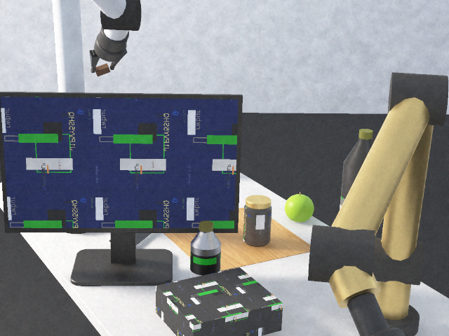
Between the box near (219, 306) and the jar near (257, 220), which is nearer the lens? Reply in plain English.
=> Pretty sure it's the box.
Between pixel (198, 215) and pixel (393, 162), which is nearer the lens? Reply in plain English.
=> Pretty sure it's pixel (393, 162).
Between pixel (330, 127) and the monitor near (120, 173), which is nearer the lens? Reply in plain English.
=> Pretty sure it's the monitor near (120, 173).
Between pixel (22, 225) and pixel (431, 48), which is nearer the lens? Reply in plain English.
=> Pretty sure it's pixel (22, 225).
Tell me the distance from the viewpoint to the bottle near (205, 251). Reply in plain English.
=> Roughly 1.70 meters.
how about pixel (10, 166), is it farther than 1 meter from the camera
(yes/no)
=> yes
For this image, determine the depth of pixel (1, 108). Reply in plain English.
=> That's 1.70 meters.
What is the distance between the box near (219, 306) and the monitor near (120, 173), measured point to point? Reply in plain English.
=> Roughly 0.38 meters.
